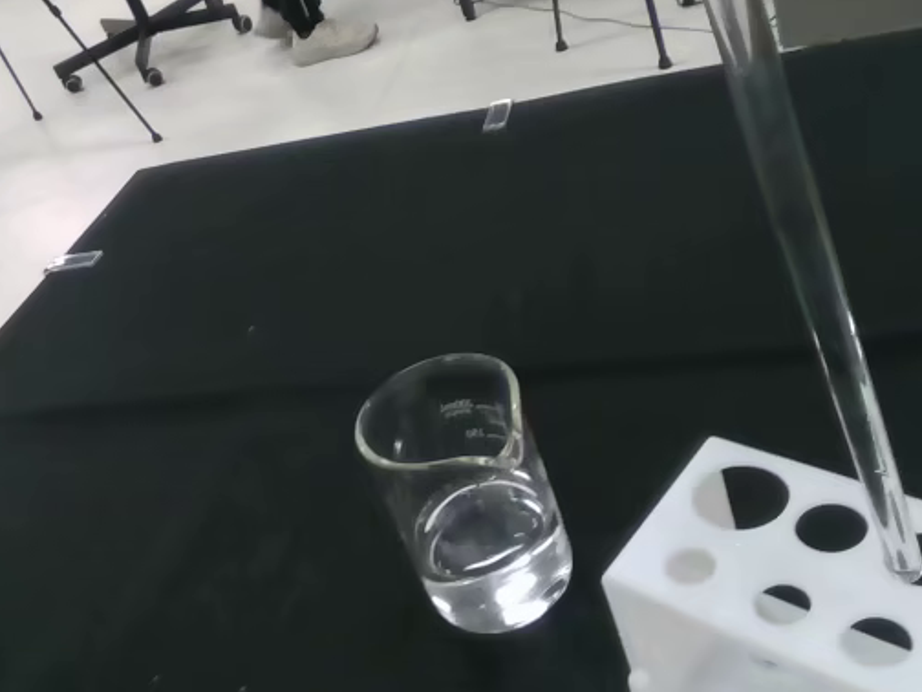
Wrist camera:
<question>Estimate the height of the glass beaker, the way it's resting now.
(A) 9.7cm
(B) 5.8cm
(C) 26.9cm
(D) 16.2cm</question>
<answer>(A) 9.7cm</answer>
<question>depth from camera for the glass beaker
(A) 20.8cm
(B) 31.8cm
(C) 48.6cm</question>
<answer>(C) 48.6cm</answer>
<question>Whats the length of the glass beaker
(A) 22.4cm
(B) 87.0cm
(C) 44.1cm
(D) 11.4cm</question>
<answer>(D) 11.4cm</answer>
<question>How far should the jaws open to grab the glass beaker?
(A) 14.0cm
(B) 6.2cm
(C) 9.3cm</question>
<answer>(B) 6.2cm</answer>
